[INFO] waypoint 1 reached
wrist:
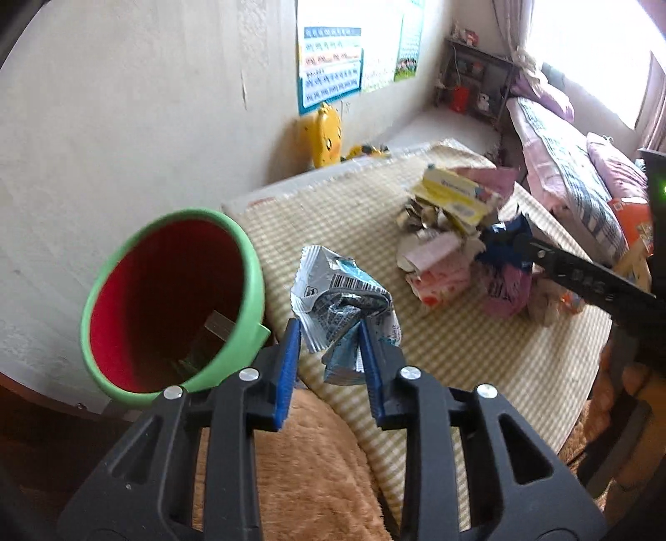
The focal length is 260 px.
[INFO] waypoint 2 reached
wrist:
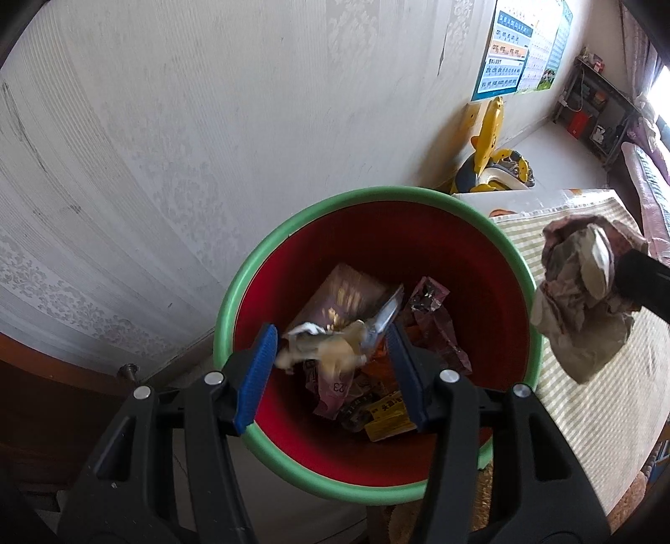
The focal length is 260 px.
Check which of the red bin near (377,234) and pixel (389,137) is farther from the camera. pixel (389,137)
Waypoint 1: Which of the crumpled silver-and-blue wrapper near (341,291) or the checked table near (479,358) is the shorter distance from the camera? the crumpled silver-and-blue wrapper
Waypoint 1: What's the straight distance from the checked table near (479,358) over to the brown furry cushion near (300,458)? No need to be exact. 20cm
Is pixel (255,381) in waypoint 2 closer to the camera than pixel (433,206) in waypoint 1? yes
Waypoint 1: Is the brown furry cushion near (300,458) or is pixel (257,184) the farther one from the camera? pixel (257,184)
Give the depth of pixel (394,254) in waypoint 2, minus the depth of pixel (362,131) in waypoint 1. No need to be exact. -81cm
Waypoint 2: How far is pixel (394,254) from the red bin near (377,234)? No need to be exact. 3cm
